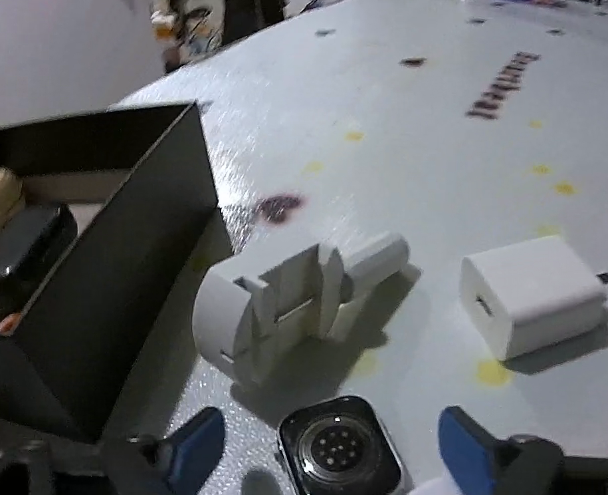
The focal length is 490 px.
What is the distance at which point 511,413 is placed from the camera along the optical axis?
0.17m

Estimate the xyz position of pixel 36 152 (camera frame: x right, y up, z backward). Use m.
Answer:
(-0.186, 0.069, -0.305)

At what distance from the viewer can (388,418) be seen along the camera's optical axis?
17.9cm

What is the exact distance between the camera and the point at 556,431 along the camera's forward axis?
0.16 meters

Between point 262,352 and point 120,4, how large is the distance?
4.350ft

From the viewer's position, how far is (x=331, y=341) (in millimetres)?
211

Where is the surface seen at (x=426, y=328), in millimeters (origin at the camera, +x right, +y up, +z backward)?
(54, -35, -211)

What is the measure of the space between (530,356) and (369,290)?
3.01 inches

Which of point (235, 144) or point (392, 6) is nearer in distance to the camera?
point (235, 144)

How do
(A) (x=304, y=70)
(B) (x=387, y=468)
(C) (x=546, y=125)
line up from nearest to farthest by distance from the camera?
(B) (x=387, y=468), (C) (x=546, y=125), (A) (x=304, y=70)

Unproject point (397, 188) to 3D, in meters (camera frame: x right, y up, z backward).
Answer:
(0.057, 0.037, -0.300)

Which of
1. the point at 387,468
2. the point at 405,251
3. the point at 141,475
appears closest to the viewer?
the point at 141,475

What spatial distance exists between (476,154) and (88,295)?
10.39 inches

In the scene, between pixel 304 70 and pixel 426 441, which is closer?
pixel 426 441

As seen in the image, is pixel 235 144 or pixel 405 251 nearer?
pixel 405 251

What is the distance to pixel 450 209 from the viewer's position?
27.8 centimetres

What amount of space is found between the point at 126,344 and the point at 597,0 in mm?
1940

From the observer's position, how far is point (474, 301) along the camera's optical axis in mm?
206

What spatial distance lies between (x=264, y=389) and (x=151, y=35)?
1.38 meters

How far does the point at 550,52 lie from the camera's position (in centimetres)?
50.7

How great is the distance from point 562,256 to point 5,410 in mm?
257

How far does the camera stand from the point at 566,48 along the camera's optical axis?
52.4cm

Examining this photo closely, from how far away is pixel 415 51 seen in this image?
51.4 centimetres
